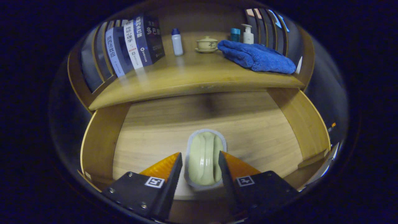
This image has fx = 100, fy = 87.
<question>Find which of the countertop at (186, 77) and the lidded cup at (207, 44) lies farther from the camera.</question>
<answer>I'd go with the lidded cup.</answer>
<question>Looking at this photo, what's the depth of the open drawer at (264, 124)?</question>
<answer>Maybe 22.2 cm.</answer>
<question>Measure the small white bottle at (177, 42) to the blue towel at (258, 57), straight line.</question>
<answer>About 25.6 cm apart.</answer>
<question>Is the blue towel at (258, 57) in front of the small white bottle at (177, 42), as seen from the camera?</question>
<answer>Yes</answer>
